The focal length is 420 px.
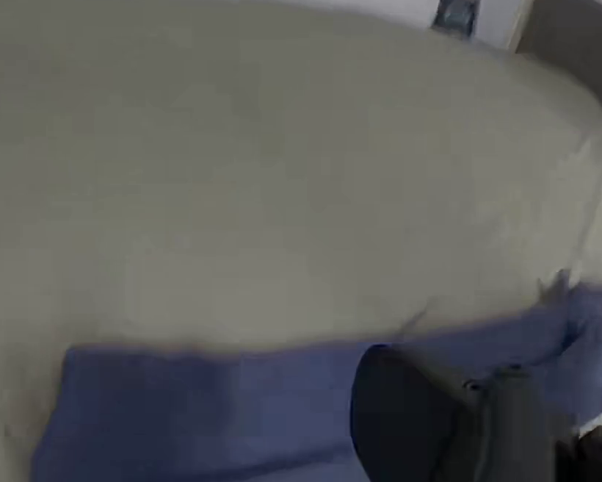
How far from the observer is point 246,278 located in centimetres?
35.8

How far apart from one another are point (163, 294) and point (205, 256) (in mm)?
54

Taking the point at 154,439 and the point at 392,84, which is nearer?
the point at 154,439

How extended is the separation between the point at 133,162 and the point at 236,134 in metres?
0.14

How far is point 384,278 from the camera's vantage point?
40.8 centimetres

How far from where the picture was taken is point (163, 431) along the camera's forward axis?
25.2 cm

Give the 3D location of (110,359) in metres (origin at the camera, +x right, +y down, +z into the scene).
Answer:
(-0.127, 0.089, 0.269)

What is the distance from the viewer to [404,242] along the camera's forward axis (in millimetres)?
451

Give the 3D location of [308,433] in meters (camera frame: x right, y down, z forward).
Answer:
(0.014, 0.136, 0.286)

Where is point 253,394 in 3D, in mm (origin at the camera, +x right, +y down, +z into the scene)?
(-28, 110, 293)

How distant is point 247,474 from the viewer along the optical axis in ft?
0.83

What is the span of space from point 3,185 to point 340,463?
0.38 metres

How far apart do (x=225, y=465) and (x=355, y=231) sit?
26.1 cm

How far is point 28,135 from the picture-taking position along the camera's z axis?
38.0 centimetres

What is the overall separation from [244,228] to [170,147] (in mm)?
134

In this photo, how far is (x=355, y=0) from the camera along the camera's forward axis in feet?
3.75

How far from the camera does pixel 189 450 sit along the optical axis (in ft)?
0.82

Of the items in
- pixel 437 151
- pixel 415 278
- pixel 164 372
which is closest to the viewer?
pixel 164 372

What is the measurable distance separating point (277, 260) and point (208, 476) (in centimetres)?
19.5

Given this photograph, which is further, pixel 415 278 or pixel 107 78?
pixel 107 78

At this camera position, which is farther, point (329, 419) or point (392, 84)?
point (392, 84)

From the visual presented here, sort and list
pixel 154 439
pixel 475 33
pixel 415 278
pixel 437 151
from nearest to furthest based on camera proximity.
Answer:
pixel 154 439
pixel 415 278
pixel 437 151
pixel 475 33

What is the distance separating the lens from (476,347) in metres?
0.38
